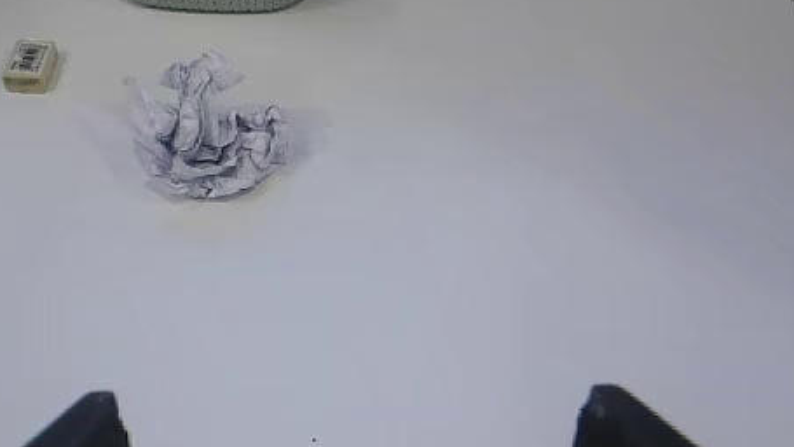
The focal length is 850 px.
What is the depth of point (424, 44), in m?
0.515
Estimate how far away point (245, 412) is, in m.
0.362
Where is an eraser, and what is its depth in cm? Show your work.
Pixel: (30, 70)
Opposite edges: (6, 67), (54, 67)
Size in pixels = 54 - 6 = 48 px
Physical size ≈ 2.6 cm
Depth = focal length · physical size / size in pixels = 850 · 2.6 / 48 = 46.0 cm
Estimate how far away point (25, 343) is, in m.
0.382
